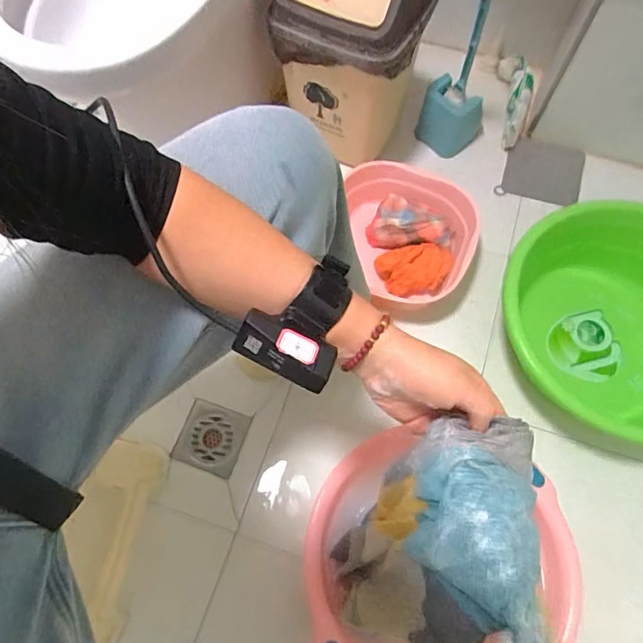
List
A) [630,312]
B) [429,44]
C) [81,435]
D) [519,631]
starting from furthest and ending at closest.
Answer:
[429,44], [630,312], [81,435], [519,631]

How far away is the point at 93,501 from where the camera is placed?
59.8cm

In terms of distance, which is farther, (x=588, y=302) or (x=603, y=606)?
(x=588, y=302)

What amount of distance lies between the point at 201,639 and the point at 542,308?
755 millimetres

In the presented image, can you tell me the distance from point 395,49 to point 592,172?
1.811 ft

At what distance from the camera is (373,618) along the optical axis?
0.48 metres

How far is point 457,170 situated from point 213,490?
776 mm

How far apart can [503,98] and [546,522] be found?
94.0 centimetres

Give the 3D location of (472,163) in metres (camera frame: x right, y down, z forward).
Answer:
(0.316, -0.332, 1.006)

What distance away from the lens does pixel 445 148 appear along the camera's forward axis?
1.03 meters

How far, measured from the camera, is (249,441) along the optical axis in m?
0.78

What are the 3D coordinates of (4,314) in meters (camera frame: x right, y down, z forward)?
(-0.255, -0.006, 0.385)

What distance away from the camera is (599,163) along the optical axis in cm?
100.6

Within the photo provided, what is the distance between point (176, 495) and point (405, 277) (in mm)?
518

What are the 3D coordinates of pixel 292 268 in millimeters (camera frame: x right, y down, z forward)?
(-21, -38, 343)

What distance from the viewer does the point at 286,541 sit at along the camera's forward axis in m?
0.70

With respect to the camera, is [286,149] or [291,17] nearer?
[286,149]

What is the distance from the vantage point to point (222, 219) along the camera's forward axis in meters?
0.33

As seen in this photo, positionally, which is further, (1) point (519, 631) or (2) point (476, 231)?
(2) point (476, 231)

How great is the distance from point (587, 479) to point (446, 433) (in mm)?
544

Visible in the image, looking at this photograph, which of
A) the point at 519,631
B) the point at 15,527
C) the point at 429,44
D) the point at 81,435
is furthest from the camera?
the point at 429,44

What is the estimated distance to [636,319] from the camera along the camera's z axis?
832 mm

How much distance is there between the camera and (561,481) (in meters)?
0.76
